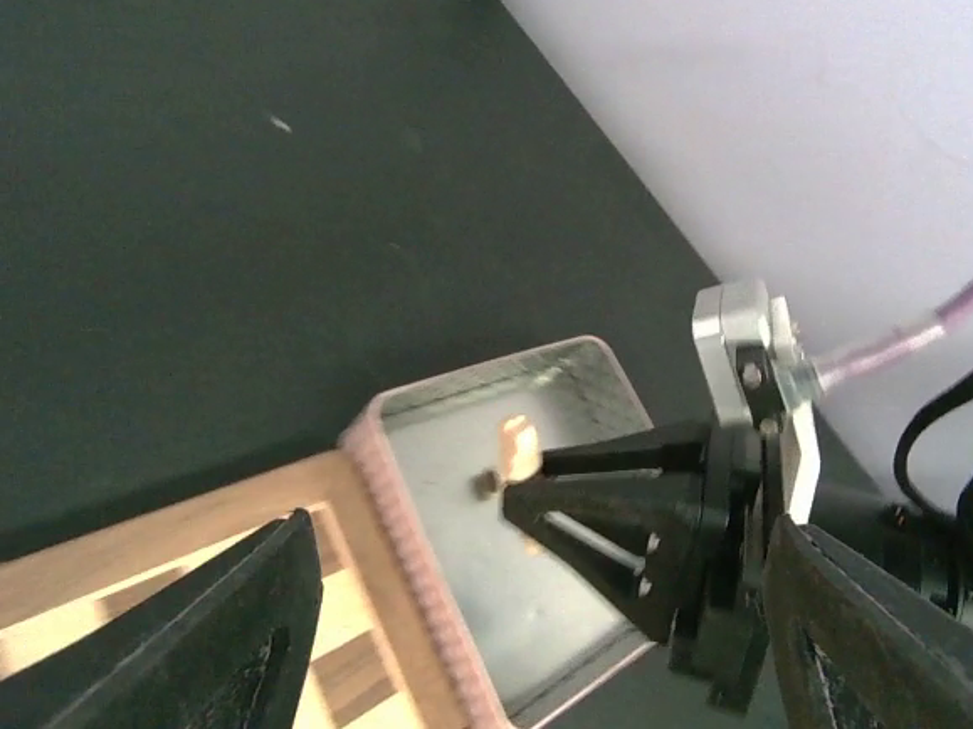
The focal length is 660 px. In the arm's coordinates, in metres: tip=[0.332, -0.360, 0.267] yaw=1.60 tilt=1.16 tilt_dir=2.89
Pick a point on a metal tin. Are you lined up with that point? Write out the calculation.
Metal tin: at (528, 640)
Where the gripper would land if it went straight down: (223, 712)
Error right in the image ≈ 0.144 m
Error up in the image ≈ 0.044 m
Image right, in the arm's axes = (cos(yaw), sin(yaw)) = (cos(1.60), sin(1.60)) = (-0.029, 1.000)
Image up, in the arm's axes = (-sin(yaw), cos(yaw)) = (-1.000, -0.029)
Move = error right × image right + error up × image up = 0.144 × (-0.029, 1.000) + 0.044 × (-1.000, -0.029) = (-0.048, 0.143) m
Goal = tip + move = (0.332, -0.360) + (-0.048, 0.143) = (0.284, -0.217) m
Distance to move = √((-0.048)² + 0.143²) = 0.151 m
Lined up (within 0.02 m)? 0.151 ≥ 0.02, so no
